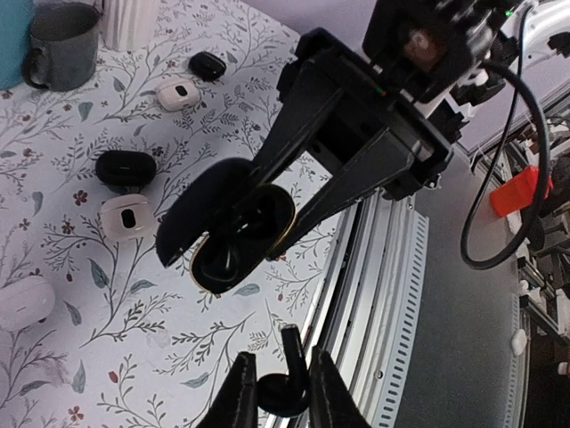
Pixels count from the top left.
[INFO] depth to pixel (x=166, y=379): 9.3in
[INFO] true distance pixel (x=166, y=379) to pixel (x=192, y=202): 8.5in
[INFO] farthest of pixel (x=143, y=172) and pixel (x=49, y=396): pixel (x=143, y=172)
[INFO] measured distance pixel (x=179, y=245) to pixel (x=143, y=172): 8.8in
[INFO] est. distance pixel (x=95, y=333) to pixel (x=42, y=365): 2.5in
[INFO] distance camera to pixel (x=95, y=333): 8.9in
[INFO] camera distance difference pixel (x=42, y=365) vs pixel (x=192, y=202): 3.2in
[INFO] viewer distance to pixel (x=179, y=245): 4.1in
